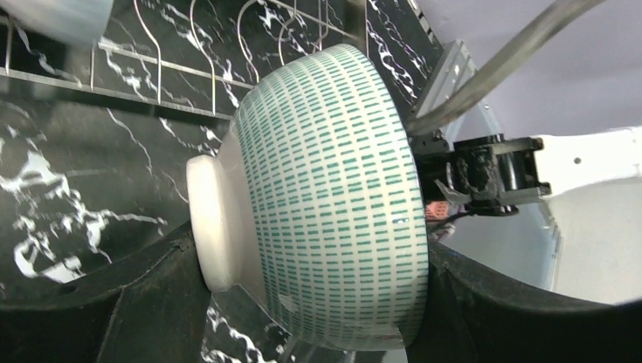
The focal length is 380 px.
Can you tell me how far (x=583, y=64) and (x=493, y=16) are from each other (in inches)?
6.21

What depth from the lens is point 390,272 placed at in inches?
3.68

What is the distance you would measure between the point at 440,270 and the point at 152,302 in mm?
66

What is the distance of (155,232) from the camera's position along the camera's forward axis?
271 mm

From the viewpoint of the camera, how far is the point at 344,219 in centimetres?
9.3

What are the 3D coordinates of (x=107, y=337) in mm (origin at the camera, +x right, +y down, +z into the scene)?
(-36, 26, 62)

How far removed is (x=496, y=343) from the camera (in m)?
0.062

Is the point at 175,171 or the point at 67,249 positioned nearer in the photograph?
the point at 67,249

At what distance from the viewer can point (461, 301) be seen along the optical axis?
7.5cm

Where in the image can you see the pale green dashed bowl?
[330,198]

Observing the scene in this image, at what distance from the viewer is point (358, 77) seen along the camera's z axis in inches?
4.13

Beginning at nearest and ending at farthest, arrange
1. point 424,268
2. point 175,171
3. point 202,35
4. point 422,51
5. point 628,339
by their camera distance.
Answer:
point 628,339 < point 424,268 < point 175,171 < point 202,35 < point 422,51

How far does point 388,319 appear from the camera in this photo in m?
0.099

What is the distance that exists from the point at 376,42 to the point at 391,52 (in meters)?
0.032

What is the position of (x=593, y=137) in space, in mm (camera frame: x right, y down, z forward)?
(266, -43, 372)

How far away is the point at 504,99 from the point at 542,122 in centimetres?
8.2

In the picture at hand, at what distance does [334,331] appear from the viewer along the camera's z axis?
104 mm

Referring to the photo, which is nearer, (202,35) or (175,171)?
(175,171)
